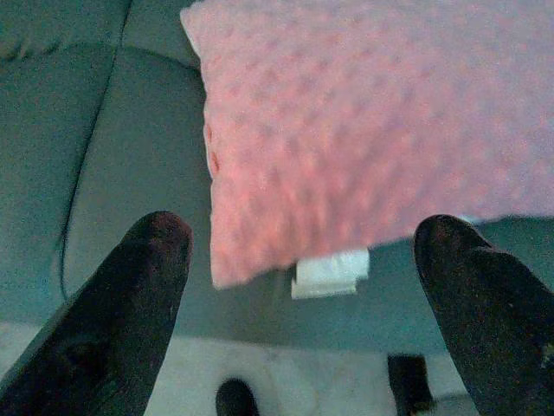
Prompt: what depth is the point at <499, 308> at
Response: Roughly 66 millimetres.

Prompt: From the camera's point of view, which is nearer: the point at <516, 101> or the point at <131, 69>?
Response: The point at <516, 101>.

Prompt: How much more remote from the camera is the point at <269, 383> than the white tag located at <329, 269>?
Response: Roughly 410 millimetres.

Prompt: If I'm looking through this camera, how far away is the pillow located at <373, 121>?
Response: Roughly 201 millimetres.

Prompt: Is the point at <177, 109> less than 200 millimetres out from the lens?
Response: Nope.

